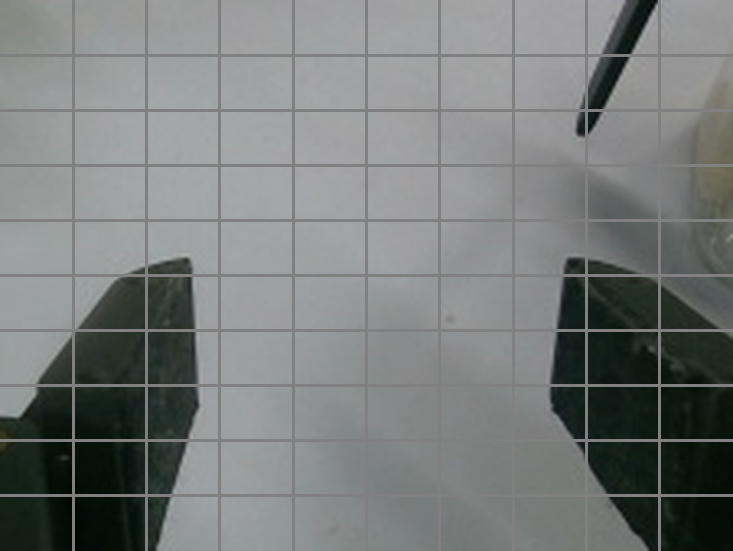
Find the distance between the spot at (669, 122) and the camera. About 21.4 cm from the camera.
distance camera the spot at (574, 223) About 19.7 cm.
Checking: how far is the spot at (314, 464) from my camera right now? I'd say 16.7 cm.
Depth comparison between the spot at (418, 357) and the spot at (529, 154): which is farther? The spot at (529, 154).
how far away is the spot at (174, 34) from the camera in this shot The depth is 25.4 cm.
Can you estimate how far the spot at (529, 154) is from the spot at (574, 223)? Close to 2.7 cm.
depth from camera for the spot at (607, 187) Looks like 20.3 cm.
